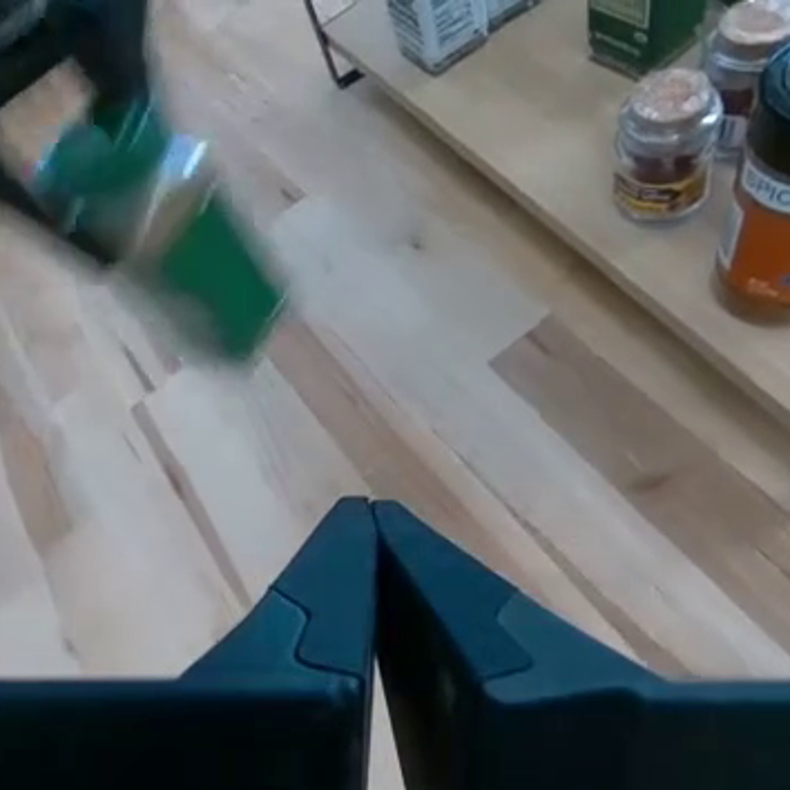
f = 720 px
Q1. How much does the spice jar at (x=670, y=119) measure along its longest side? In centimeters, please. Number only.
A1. 6.1

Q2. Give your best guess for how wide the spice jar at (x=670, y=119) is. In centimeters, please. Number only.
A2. 3.8

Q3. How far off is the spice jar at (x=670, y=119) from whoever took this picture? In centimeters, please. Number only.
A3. 28.5

